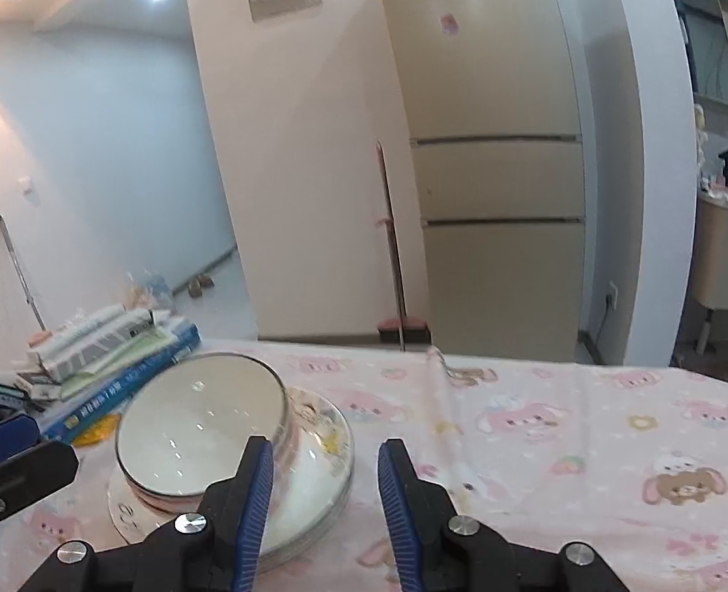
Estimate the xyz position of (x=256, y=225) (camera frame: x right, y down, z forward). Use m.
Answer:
(-0.495, -0.339, 1.808)

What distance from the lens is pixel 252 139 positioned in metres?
1.648

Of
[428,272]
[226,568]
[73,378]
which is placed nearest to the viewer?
[226,568]

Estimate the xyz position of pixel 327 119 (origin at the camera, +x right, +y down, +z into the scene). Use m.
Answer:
(-0.135, -0.738, 1.551)

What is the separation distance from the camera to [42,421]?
342mm

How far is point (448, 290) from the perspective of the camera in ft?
4.078

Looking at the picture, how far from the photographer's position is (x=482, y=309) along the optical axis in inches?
48.81

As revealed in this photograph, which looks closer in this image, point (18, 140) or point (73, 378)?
point (73, 378)

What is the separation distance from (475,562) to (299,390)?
30.1cm

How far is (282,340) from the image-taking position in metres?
2.034

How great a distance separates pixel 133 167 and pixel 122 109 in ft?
1.603

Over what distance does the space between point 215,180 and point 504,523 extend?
151.87 inches

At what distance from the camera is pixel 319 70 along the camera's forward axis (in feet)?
4.826

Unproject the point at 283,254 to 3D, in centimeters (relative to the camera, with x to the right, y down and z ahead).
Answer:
(-37.0, -19.5, 183.6)

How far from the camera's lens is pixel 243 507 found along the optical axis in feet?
0.246

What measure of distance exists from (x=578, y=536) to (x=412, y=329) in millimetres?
1383

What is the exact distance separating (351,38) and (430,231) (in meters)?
0.914

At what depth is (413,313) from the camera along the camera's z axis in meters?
1.623

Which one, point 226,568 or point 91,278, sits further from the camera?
point 91,278

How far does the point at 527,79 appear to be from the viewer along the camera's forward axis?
94.0 cm

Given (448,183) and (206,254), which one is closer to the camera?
(448,183)

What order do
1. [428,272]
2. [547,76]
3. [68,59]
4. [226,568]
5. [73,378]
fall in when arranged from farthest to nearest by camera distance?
1. [68,59]
2. [428,272]
3. [547,76]
4. [73,378]
5. [226,568]

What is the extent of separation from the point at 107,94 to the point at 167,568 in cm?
322.9
